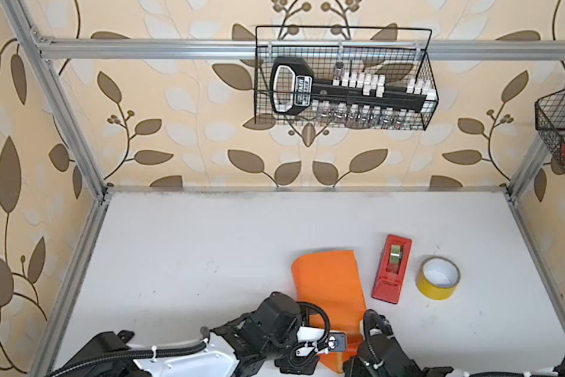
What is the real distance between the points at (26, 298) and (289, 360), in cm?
59.9
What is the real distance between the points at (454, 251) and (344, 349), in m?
0.50
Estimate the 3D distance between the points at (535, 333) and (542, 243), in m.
0.31
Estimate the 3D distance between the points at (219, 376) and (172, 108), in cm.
69.9
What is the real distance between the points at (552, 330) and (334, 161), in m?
0.66
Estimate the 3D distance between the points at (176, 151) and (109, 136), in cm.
17.2
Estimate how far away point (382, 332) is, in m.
0.81
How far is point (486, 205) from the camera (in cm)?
120.8
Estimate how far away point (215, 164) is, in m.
1.20
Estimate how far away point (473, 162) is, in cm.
117.7
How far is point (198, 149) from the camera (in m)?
1.16
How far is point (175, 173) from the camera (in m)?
1.22
